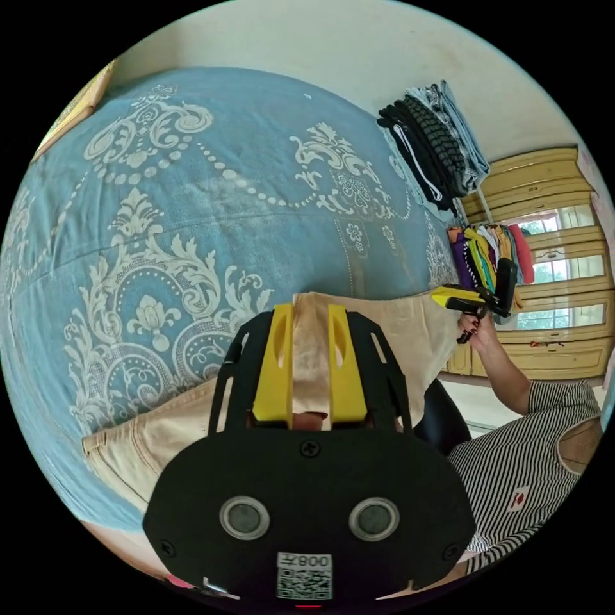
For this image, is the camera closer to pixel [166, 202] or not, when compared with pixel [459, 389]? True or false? true
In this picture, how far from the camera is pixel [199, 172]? roughly 8.4 in
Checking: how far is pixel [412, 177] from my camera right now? roughly 22.1 in
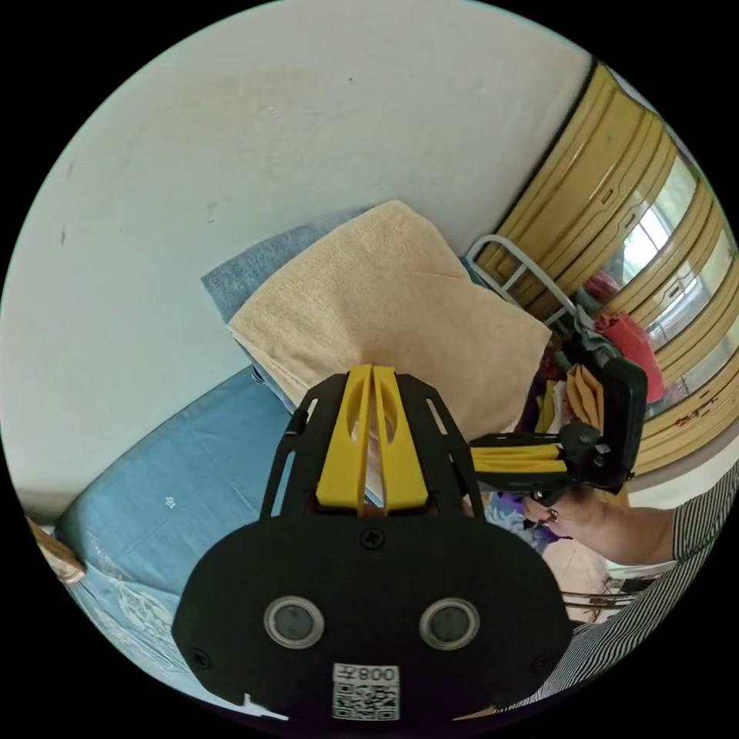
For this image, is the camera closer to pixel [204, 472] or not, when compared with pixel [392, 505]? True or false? false
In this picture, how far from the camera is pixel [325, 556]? roughly 1.7 in
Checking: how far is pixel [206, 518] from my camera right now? roughly 16.6 in
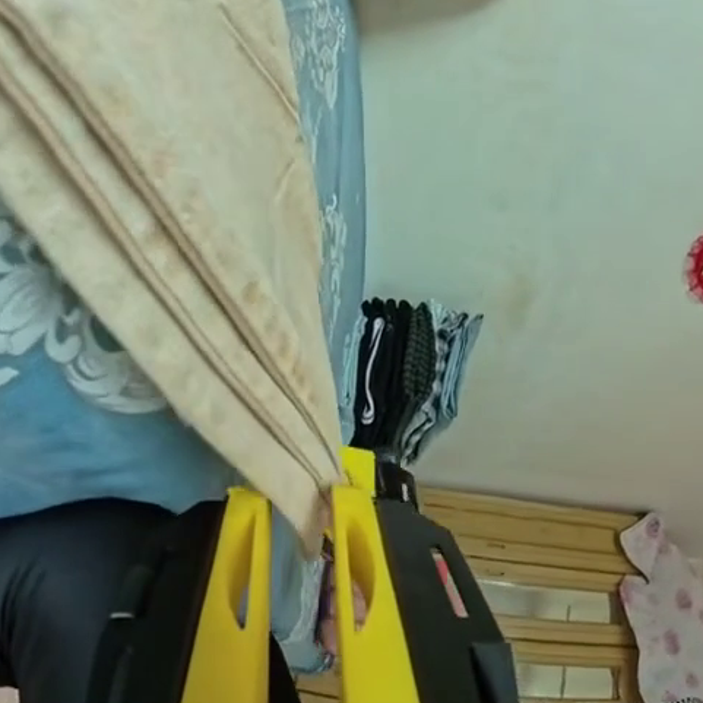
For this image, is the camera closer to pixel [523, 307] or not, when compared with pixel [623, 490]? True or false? true
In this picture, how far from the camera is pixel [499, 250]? roughly 58.2 in
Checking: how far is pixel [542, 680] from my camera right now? roughly 67.2 in
